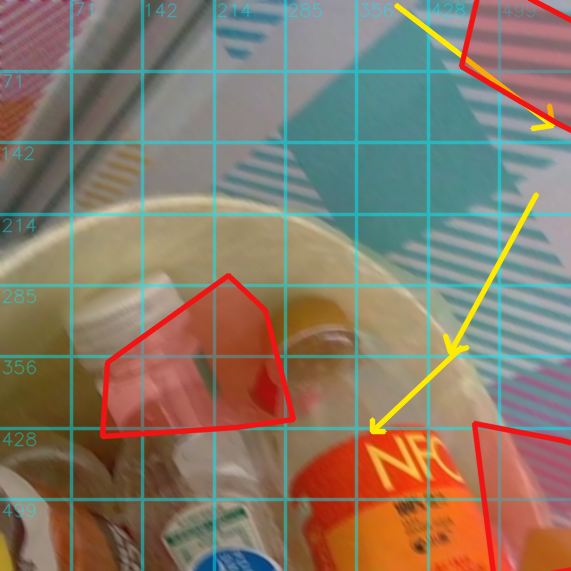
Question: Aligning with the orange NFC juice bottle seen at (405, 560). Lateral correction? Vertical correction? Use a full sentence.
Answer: The planar move that aligns the end effector with the orange NFC juice bottle seen at (405, 560) is 40 mm to the right and 51 mm down.

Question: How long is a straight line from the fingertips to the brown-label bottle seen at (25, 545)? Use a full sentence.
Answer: The gap between the jaw tips and the brown-label bottle seen at (25, 545) is about 66 mm.

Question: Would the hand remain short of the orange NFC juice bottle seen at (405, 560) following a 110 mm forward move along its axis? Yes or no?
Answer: No.

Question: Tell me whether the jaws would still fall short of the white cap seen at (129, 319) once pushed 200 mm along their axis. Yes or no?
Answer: No.

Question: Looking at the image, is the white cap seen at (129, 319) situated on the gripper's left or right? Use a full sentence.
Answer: Horizontally, the white cap seen at (129, 319) is offset from the gripper to the left.

